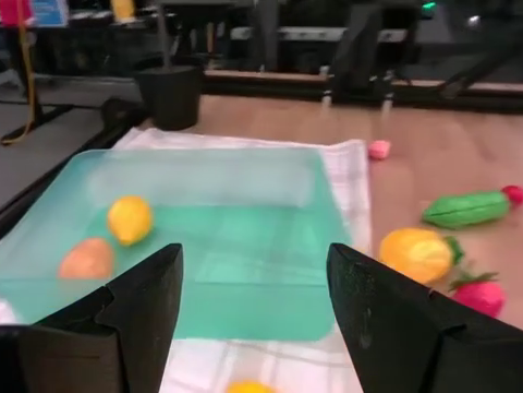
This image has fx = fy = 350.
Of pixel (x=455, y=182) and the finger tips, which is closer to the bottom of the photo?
The finger tips
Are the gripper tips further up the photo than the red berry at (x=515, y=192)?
No
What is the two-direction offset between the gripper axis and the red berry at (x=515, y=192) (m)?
0.297m to the right; 0.063m down
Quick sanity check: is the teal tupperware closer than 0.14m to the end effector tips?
No
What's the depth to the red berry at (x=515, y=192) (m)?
0.369m
